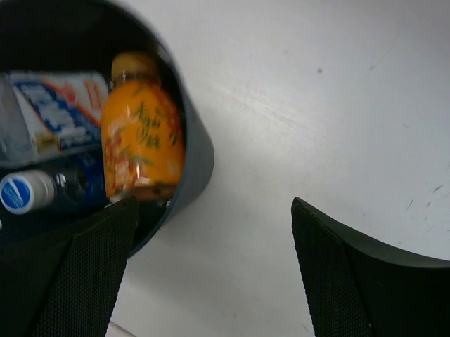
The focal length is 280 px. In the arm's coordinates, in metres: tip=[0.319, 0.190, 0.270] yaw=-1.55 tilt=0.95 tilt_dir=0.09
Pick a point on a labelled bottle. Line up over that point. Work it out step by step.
Labelled bottle: at (145, 133)
Going straight down, the gripper lands at: (237, 193)
Gap right in the picture ~ -0.055 m
Gap up in the picture ~ 0.046 m
Picture right, in the arm's axes = (cos(yaw), sin(yaw)) = (cos(-1.55), sin(-1.55)) = (0.021, -1.000)
Picture up, in the arm's axes = (-sin(yaw), cos(yaw)) = (1.000, 0.021)
Move = gap right * picture right + gap up * picture up = -0.055 * (0.021, -1.000) + 0.046 * (1.000, 0.021) = (0.045, 0.056) m
Goal = tip + move = (0.319, 0.190) + (0.045, 0.056) = (0.364, 0.246) m
Distance to move = sqrt(0.045**2 + 0.056**2) = 0.072 m
Lined up already (within 0.02 m)? 0.072 >= 0.02, so no
